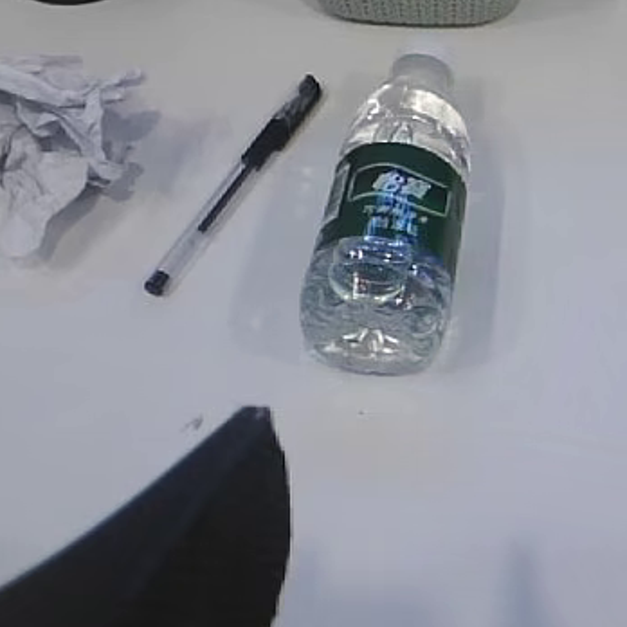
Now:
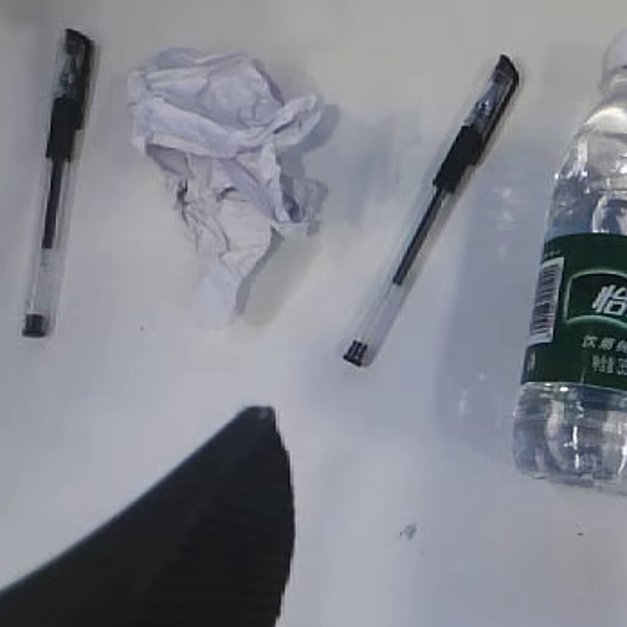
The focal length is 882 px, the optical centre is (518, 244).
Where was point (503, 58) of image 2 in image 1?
[308, 76]
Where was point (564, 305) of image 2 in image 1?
[349, 191]
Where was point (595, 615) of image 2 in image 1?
[371, 475]
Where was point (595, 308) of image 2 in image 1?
[374, 188]
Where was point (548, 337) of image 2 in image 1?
[335, 215]
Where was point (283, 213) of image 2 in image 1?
[101, 154]
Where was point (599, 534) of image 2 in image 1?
[377, 412]
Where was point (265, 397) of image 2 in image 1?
[61, 323]
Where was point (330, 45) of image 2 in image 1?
[157, 72]
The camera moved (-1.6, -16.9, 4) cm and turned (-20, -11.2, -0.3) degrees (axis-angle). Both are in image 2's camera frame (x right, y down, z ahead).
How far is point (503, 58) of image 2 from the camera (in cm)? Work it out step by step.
Match in image 1: (308, 76)
Lens distortion: small
Corrected for the turn = (308, 76) rotated by (20, 11.2, 0.3) degrees = (471, -272)
Parallax in y = -272 - 58 = -330 px
Pixels from centre = -272 - 244 = -516 px
Depth = (focal length * move down - pixels from centre * move ahead) / parallax = (882 * (-16.9) - (-516) * 4) / (-330) = (-14905.8 - (-2064)) / (-330) = -12841.8 / (-330) = 38.9 cm
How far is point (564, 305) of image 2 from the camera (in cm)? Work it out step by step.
Match in image 1: (349, 191)
Lens distortion: small
Corrected for the turn = (349, 191) rotated by (20, 11.2, 0.3) degrees = (519, -136)
Parallax in y = -136 - 305 = -441 px
Pixels from centre = -136 - 244 = -380 px
Depth = (focal length * move down - pixels from centre * move ahead) / parallax = (882 * (-16.9) - (-380) * 4) / (-441) = (-14905.8 - (-1520)) / (-441) = -13385.8 / (-441) = 30.4 cm
